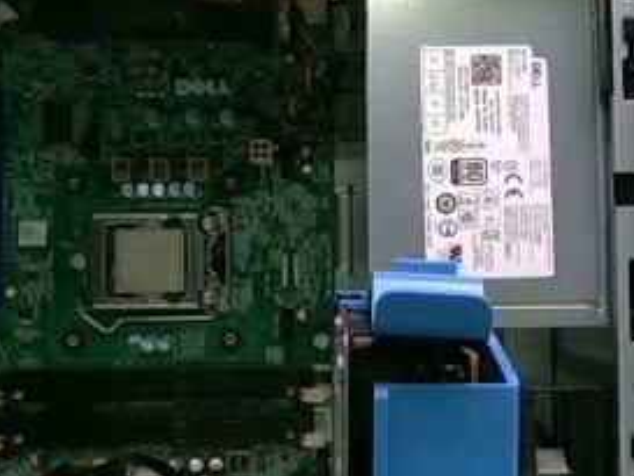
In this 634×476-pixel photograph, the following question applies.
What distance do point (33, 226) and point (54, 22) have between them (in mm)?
117

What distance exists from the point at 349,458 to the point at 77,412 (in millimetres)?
334

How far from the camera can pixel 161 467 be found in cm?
41.0

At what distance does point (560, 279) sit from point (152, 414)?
217 mm

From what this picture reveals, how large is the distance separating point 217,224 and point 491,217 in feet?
0.567

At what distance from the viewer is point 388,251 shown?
0.301 m

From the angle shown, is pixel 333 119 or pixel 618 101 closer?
pixel 618 101

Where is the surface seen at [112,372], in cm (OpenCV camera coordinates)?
(-9.6, 6.3, 43.5)

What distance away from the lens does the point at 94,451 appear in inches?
17.04

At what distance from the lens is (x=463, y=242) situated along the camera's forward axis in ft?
0.989

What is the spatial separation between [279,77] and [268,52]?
0.045ft

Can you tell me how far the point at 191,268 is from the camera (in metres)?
0.437

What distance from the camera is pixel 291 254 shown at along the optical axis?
44.2cm

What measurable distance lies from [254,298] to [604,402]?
0.627 ft

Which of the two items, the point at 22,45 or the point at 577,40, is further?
the point at 22,45

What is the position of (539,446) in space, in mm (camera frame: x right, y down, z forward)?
(75, 70, 306)

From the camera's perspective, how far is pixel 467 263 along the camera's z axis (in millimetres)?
301

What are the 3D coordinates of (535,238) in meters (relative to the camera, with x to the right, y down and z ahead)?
(0.072, 0.000, 0.301)

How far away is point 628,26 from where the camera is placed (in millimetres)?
294

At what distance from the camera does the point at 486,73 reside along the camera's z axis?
11.99 inches
